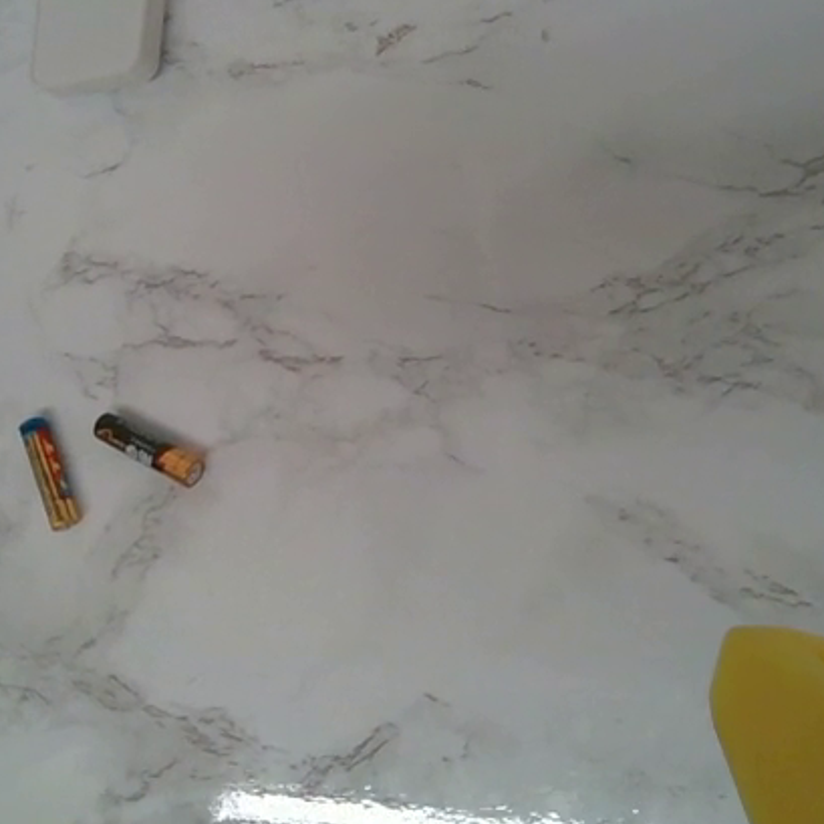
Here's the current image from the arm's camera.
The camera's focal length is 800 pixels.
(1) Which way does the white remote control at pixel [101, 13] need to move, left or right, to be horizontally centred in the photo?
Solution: right
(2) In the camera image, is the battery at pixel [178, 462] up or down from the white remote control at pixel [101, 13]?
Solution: down
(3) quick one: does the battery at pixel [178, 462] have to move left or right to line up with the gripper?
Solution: right
